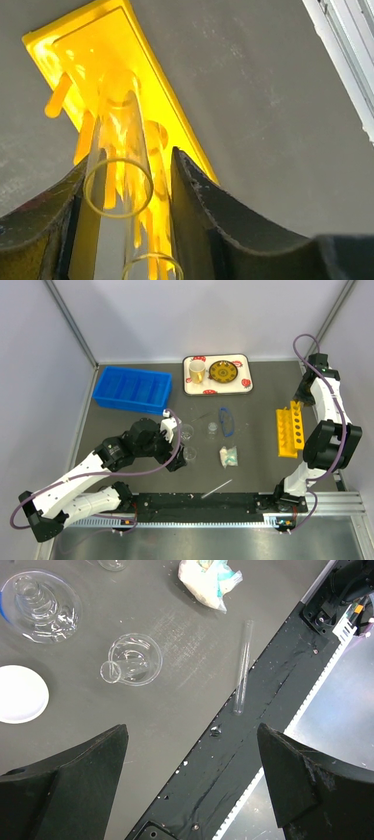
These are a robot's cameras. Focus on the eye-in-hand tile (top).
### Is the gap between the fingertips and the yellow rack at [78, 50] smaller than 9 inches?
Yes.

